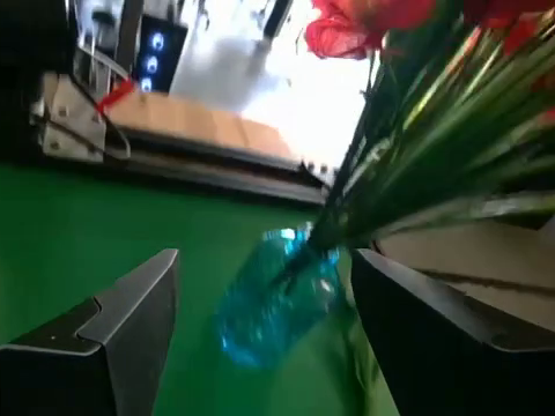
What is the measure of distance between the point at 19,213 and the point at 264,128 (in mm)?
347

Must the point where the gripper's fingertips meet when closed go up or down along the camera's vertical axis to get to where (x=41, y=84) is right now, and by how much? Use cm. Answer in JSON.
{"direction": "up", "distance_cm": 11.6}

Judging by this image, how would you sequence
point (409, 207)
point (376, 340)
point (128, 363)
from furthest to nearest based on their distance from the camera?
point (409, 207) → point (376, 340) → point (128, 363)

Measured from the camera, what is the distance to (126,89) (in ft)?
1.24

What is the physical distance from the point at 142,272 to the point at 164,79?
1.97 metres

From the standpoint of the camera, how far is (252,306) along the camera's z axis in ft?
0.83

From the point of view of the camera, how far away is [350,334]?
0.34 meters

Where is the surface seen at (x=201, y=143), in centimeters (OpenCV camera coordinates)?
(-8.7, -7.3, 42.1)

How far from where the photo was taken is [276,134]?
54.5 centimetres

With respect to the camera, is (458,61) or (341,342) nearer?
(458,61)

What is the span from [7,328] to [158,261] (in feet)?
0.62

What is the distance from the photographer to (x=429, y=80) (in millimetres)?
142

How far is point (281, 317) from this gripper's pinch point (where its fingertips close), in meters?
0.14

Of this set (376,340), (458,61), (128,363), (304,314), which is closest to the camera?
(128,363)

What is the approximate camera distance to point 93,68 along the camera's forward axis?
0.39m

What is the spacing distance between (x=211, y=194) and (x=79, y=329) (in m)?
0.34

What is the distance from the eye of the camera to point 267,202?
0.42 meters

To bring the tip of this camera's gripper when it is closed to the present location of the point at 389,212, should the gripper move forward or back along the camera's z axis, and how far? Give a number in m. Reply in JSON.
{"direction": "forward", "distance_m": 0.063}

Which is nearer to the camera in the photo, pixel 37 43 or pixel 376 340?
pixel 376 340

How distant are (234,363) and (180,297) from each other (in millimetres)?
63

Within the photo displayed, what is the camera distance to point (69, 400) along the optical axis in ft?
0.15

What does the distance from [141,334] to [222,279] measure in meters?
0.25

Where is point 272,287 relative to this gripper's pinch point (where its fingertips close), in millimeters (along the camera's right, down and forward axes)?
(-3, 33, 133)

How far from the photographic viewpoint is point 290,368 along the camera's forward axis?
0.942ft

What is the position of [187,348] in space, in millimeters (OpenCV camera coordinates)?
(-63, 98, 258)

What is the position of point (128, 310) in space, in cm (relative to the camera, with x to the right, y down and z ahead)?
(-2.7, 1.9, 6.7)

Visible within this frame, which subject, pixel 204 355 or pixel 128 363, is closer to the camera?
pixel 128 363
